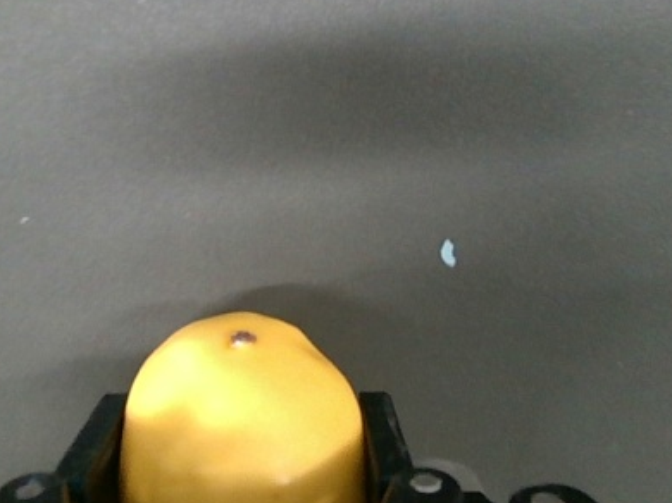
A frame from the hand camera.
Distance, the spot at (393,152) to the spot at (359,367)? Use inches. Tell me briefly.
About 2 inches apart.
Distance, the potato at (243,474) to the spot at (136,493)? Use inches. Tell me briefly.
About 1 inch apart.
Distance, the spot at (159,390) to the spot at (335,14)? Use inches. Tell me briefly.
About 4 inches apart.
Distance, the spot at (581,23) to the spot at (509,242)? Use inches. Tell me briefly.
About 2 inches apart.
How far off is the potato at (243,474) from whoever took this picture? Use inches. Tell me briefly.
The potato at (243,474) sits about 5 inches away.
